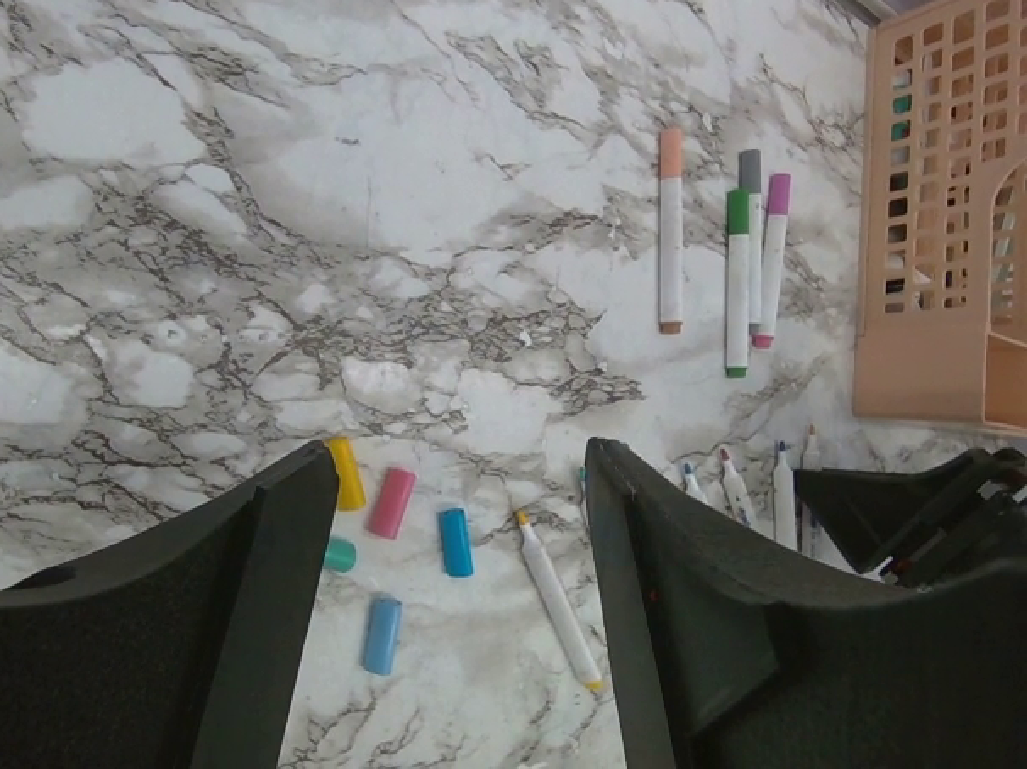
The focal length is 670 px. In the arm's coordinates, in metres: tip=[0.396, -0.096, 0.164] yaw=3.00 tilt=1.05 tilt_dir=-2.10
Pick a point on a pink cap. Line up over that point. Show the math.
Pink cap: at (388, 514)
Where the gripper would land: (273, 434)
Offset right in the picture ≈ 0.051 m
Offset up in the picture ≈ -0.036 m
Picture right, in the arm's axes = (cos(yaw), sin(yaw)) = (cos(3.00), sin(3.00)) = (-0.990, 0.141)
Picture up, in the arm's axes = (-sin(yaw), cos(yaw)) = (-0.141, -0.990)
Move = offset right × picture right + offset up × picture up = 0.051 × (-0.990, 0.141) + (-0.036) × (-0.141, -0.990) = (-0.045, 0.043) m
Target = tip + move = (0.396, -0.096) + (-0.045, 0.043) = (0.351, -0.053) m
Length of the move = √((-0.045)² + 0.043²) = 0.062 m
Lined up before moving (within 0.02 m)? 0.062 ≥ 0.02, so no
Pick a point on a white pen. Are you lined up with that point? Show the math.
White pen: at (543, 573)
Where the gripper would land: (273, 434)
Offset right in the picture ≈ 0.136 m
Offset up in the picture ≈ -0.074 m
Picture right, in the arm's axes = (cos(yaw), sin(yaw)) = (cos(3.00), sin(3.00)) = (-0.990, 0.141)
Picture up, in the arm's axes = (-sin(yaw), cos(yaw)) = (-0.141, -0.990)
Move = offset right × picture right + offset up × picture up = 0.136 × (-0.990, 0.141) + (-0.074) × (-0.141, -0.990) = (-0.124, 0.092) m
Target = tip + move = (0.396, -0.096) + (-0.124, 0.092) = (0.272, -0.004) m
Length of the move = √((-0.124)² + 0.092²) = 0.154 m
Lined up (within 0.02 m)? 0.154 ≥ 0.02, so no
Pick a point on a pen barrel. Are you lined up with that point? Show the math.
Pen barrel: at (671, 188)
Where the gripper would land: (273, 434)
Offset right in the picture ≈ 0.225 m
Offset up in the picture ≈ 0.140 m
Picture right, in the arm's axes = (cos(yaw), sin(yaw)) = (cos(3.00), sin(3.00)) = (-0.990, 0.141)
Picture up, in the arm's axes = (-sin(yaw), cos(yaw)) = (-0.141, -0.990)
Move = offset right × picture right + offset up × picture up = 0.225 × (-0.990, 0.141) + 0.140 × (-0.141, -0.990) = (-0.242, -0.107) m
Target = tip + move = (0.396, -0.096) + (-0.242, -0.107) = (0.154, -0.203) m
Length of the move = √((-0.242)² + (-0.107)²) = 0.265 m
Lined up (within 0.02 m)? 0.265 ≥ 0.02, so no
